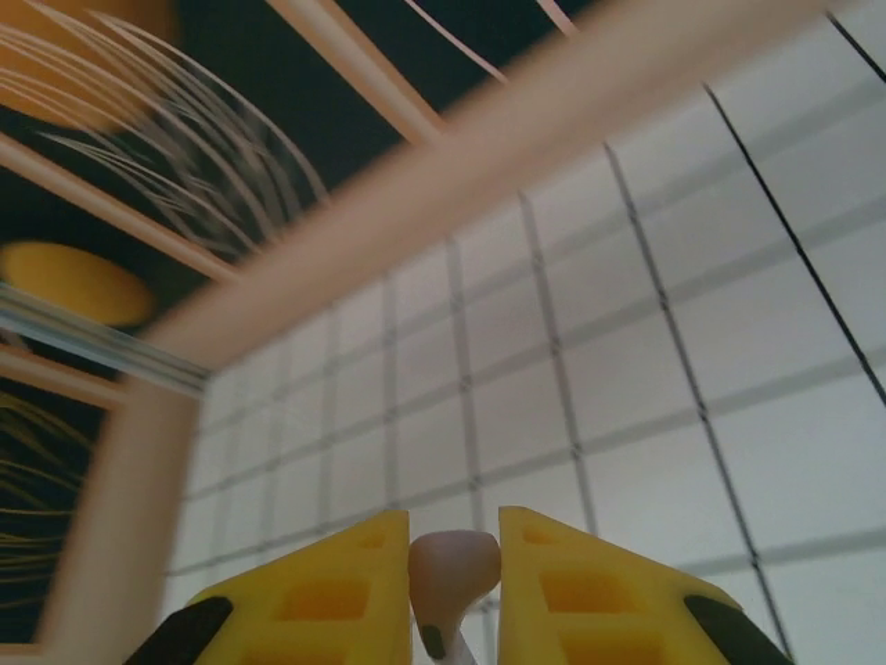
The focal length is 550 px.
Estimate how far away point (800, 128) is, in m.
0.43
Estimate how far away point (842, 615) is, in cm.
29.8
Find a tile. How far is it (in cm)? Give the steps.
Pixel: (805, 453)
Edges: (792, 394), (834, 535)
Span in pixels = sqrt((834 - 792)^2 + (535 - 394)^2) = 147 px
Real span: about 8.8 cm
Depth = focal length * real span / span in pixels = 550 * 8.8 / 147 = 32.9 cm
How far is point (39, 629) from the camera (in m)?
0.65
